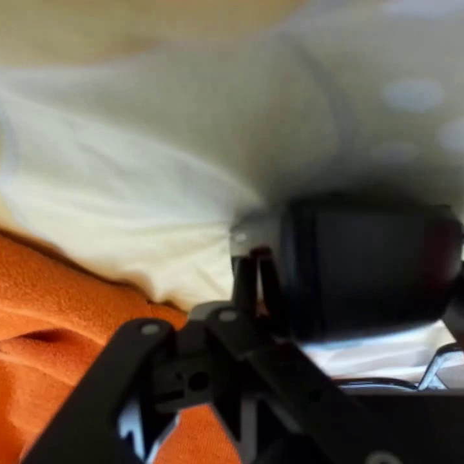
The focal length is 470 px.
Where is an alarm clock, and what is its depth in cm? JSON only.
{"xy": [375, 264], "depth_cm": 13.1}
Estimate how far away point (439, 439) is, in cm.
8.4
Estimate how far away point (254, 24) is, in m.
0.090
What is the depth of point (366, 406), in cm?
8.8
